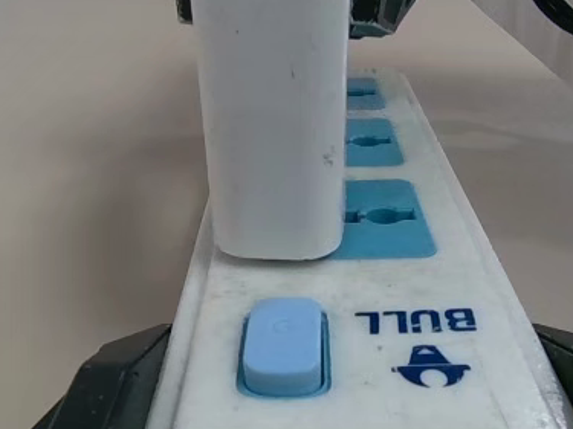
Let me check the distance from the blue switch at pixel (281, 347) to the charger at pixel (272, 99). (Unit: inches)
~1.4 inches
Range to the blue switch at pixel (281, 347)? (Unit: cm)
~8.4 centimeters
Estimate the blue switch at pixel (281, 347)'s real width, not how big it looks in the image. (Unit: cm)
~1.2 centimeters
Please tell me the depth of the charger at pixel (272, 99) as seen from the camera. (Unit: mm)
~86 millimeters
